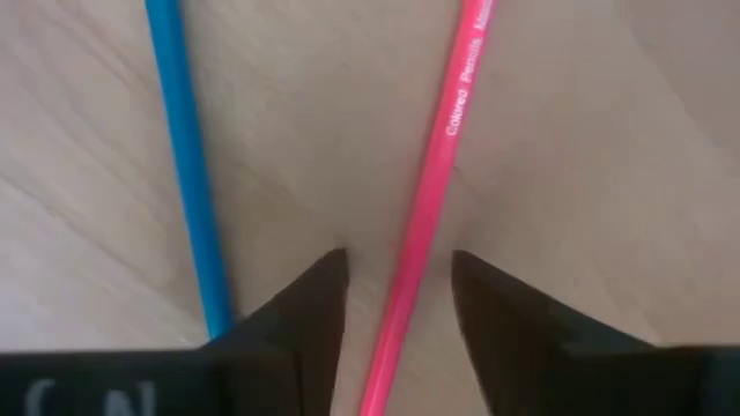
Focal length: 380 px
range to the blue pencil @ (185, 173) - 88 mm
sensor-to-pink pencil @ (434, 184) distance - 96 mm
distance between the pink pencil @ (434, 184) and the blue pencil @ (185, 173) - 60 mm
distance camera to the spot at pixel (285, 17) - 82 mm
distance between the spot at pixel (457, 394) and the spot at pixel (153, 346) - 89 mm
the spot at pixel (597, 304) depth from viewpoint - 112 mm
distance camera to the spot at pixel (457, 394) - 116 mm
